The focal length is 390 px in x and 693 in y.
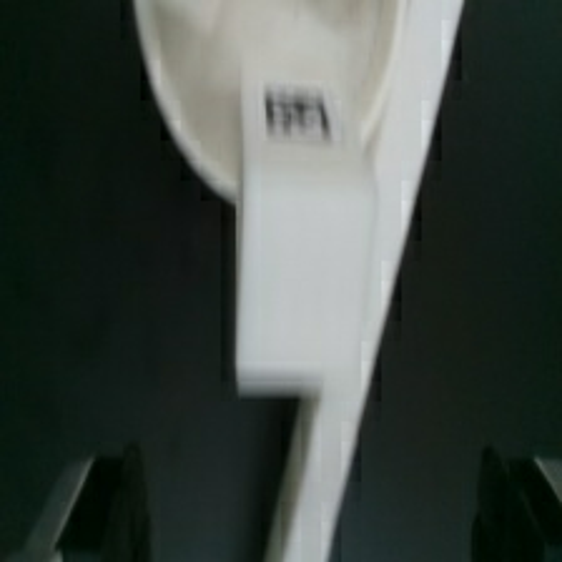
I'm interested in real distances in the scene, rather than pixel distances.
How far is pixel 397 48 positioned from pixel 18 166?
0.16 meters

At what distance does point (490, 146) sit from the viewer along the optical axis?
0.20 m

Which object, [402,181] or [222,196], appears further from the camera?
[222,196]

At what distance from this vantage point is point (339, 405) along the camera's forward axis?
0.18 m

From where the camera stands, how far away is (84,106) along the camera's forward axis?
173 millimetres

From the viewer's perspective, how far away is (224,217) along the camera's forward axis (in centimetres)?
19.0

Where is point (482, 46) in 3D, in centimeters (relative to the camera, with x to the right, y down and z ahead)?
(9.3, -6.1, 18.6)

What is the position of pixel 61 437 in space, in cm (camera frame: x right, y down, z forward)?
(-11.4, 4.6, 20.3)

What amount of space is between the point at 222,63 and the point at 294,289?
90 mm

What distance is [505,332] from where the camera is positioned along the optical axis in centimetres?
22.0

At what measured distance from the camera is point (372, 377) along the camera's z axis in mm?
217

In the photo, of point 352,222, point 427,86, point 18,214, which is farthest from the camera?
point 18,214

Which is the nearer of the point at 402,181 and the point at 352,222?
the point at 352,222

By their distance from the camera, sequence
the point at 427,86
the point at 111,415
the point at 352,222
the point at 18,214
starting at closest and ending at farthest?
the point at 352,222, the point at 427,86, the point at 18,214, the point at 111,415

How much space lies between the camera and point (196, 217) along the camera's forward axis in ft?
0.62

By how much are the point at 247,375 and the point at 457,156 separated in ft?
0.46

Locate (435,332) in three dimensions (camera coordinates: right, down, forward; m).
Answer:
(0.081, 0.017, 0.215)

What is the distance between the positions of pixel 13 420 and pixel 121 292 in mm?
68

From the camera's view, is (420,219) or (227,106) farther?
(420,219)

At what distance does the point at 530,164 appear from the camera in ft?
0.66

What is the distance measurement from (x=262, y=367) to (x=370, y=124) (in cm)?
8.0

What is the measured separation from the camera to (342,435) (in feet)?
0.61

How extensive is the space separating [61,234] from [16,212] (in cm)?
1.9
